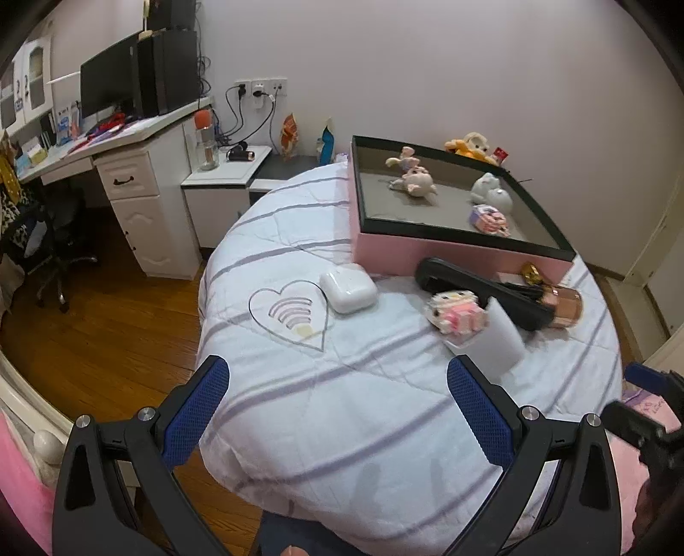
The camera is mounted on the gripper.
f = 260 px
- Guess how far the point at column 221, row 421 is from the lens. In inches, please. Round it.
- about 6 in
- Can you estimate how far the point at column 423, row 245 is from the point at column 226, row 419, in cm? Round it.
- about 21 cm
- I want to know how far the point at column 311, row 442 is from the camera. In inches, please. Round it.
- about 6 in
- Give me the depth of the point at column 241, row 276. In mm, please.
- about 227 mm
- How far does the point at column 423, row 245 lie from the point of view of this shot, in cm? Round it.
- about 22 cm
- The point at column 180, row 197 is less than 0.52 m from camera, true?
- no
